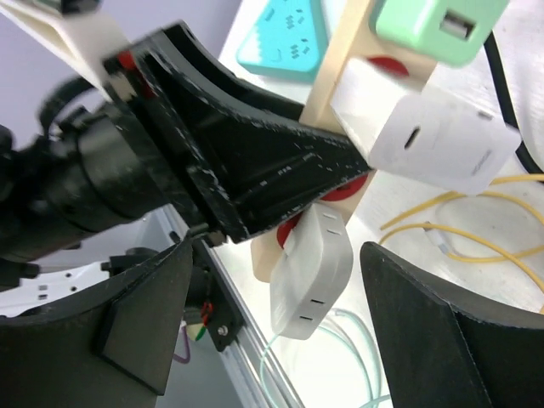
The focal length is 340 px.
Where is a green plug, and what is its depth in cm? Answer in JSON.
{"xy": [446, 30], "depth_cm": 10.6}
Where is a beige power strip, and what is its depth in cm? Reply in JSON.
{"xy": [354, 40], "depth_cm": 14.6}
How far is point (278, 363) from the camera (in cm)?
39.8
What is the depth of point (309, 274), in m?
0.15
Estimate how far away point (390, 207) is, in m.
0.31
